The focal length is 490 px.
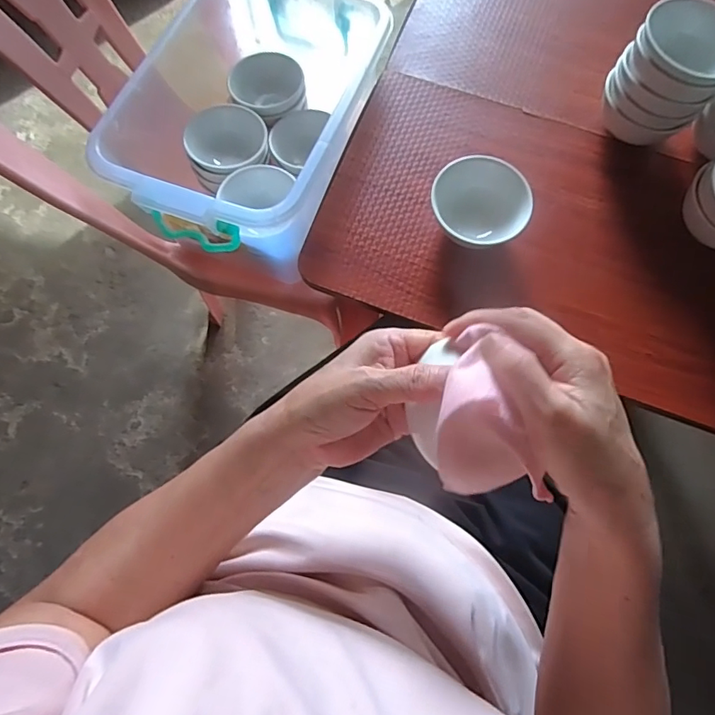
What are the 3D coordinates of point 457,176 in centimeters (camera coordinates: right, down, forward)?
(9.9, -18.1, 46.9)

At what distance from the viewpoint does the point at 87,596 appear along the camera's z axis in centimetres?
31.2

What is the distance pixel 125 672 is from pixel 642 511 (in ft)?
0.838

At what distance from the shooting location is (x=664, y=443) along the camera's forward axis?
991 mm

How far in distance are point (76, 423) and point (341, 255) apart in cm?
76.2

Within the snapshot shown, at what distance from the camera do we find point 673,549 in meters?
0.968

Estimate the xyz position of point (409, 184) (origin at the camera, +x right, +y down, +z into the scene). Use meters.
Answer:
(0.058, -0.192, 0.526)

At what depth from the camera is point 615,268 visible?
0.502 meters

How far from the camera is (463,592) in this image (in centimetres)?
37.3

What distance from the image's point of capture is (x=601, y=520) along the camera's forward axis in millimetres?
255

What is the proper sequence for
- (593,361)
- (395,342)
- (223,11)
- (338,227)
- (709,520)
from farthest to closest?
(709,520), (223,11), (338,227), (395,342), (593,361)

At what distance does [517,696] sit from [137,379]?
0.877 m

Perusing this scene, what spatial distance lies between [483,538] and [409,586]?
0.402 ft

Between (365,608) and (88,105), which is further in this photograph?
(88,105)

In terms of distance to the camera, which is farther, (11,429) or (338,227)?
(11,429)

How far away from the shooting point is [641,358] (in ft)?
1.563

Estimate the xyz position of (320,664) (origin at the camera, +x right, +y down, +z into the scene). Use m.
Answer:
(-0.018, 0.153, 0.256)

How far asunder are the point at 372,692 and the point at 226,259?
533 mm

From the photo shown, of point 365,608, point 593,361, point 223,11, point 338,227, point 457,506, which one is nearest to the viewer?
point 593,361

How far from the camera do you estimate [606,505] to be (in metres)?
0.251

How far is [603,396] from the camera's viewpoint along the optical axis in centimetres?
24.7

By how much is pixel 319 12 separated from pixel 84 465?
88.7 centimetres
